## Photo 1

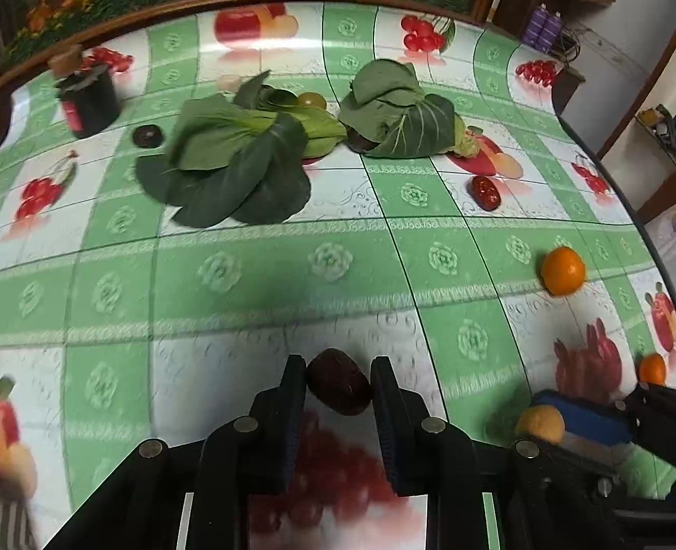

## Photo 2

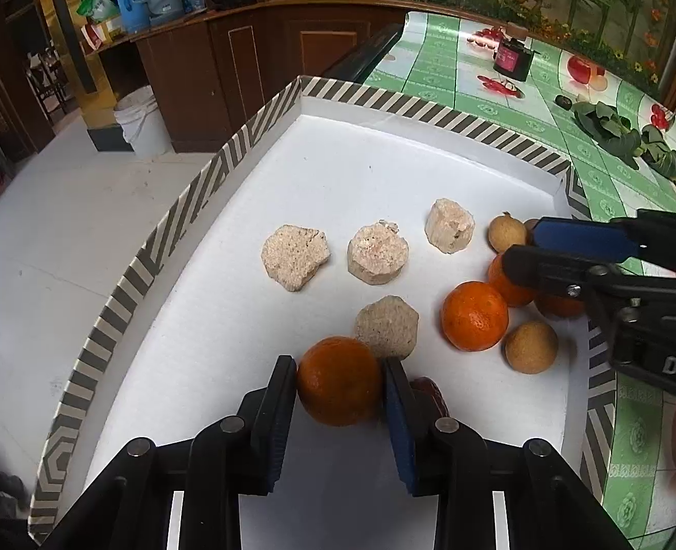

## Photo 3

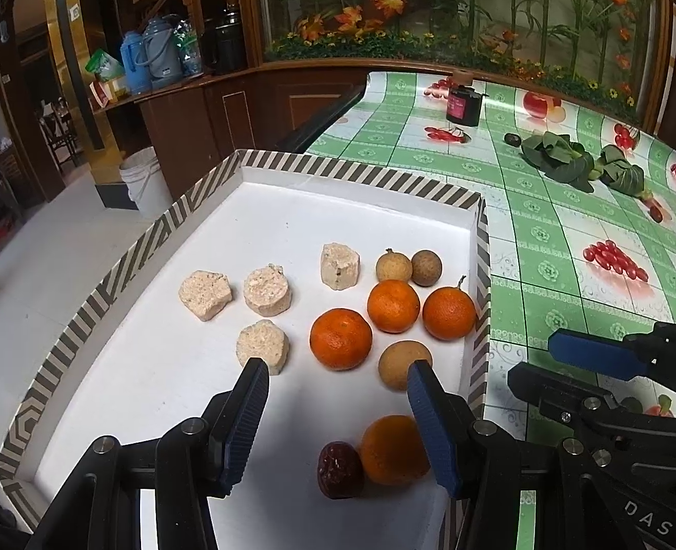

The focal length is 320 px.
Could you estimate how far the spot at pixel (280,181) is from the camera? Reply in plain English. Close to 285 millimetres.
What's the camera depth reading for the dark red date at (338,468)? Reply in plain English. Close to 117 millimetres.
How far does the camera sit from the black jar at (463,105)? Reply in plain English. About 426 millimetres.
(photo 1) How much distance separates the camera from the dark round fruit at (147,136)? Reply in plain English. Depth: 193 millimetres.
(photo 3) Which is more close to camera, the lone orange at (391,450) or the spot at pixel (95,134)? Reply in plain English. That would be the lone orange at (391,450).
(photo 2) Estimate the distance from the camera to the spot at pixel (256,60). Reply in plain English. It's roughly 1116 millimetres from the lens.
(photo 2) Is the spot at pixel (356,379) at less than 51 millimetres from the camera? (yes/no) No.
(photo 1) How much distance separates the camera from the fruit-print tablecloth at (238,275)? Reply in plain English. Around 158 millimetres.
